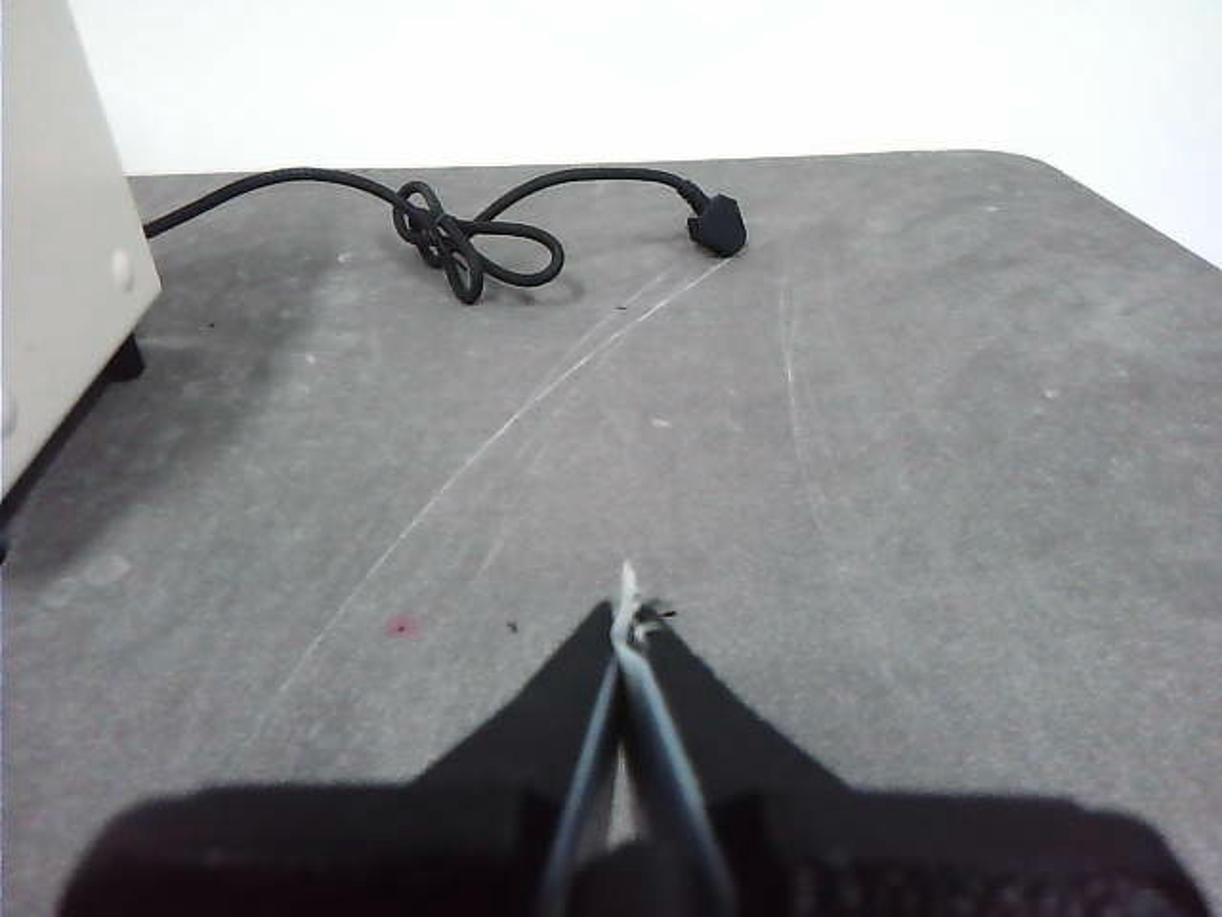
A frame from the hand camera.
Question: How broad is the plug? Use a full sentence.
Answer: Edge to edge, the plug spans 33 millimeters.

